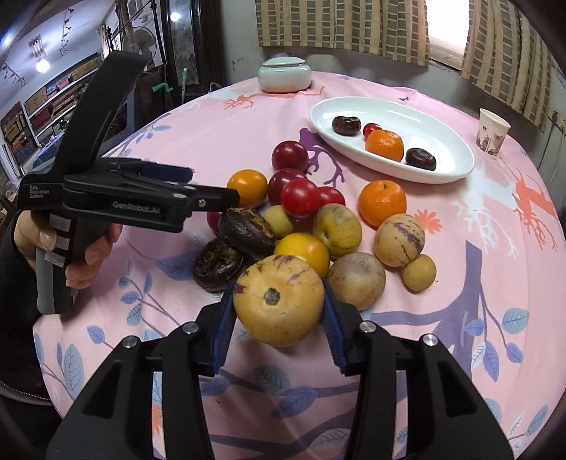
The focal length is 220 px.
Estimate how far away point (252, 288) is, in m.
0.10
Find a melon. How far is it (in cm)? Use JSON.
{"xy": [279, 304], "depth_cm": 9.2}
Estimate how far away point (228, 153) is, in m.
0.28
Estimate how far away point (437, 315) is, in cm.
12.2
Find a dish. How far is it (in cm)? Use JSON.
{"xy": [456, 166], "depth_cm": 21.8}
